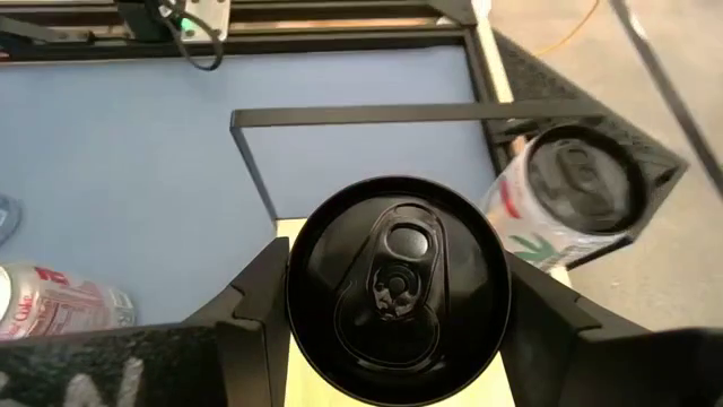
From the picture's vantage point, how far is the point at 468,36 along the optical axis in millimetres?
448

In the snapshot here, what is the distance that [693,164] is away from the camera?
142.5cm

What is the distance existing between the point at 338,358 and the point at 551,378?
46mm

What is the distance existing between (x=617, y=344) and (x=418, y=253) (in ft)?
0.141

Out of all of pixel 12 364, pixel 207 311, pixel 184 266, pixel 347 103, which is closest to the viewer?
pixel 12 364

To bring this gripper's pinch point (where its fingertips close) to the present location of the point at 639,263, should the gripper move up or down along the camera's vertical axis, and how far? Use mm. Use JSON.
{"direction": "down", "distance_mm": 183}

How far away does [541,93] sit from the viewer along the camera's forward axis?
0.769 m

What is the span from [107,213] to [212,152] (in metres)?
0.114

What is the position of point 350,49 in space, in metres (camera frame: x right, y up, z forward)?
(-0.020, 0.194, 0.453)

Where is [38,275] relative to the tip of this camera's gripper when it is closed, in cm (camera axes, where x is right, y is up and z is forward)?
(-20.7, -2.3, 10.7)

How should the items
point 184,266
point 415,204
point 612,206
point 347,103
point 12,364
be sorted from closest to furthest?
point 12,364 → point 415,204 → point 612,206 → point 184,266 → point 347,103

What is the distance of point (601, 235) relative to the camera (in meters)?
0.149

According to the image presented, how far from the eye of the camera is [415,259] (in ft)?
0.289

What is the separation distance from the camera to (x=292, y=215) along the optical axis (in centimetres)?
35.8

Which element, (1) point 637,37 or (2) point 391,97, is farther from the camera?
(1) point 637,37

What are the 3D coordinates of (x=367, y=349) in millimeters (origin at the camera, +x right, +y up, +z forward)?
(0, -34, 85)

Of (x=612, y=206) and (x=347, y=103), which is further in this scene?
(x=347, y=103)

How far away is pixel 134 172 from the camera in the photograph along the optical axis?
369 millimetres

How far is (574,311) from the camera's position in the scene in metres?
0.069

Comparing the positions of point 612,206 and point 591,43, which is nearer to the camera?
point 612,206

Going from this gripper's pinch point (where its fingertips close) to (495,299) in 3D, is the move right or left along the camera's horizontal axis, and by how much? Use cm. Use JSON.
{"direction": "right", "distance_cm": 2.1}

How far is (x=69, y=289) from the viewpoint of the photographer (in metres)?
0.235

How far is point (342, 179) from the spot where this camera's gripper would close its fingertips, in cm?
27.5

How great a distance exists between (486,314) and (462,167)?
0.320m

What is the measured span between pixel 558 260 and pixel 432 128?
26.7cm

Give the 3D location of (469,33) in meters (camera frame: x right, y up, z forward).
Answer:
(0.127, 0.213, 0.450)

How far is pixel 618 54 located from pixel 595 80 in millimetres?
228
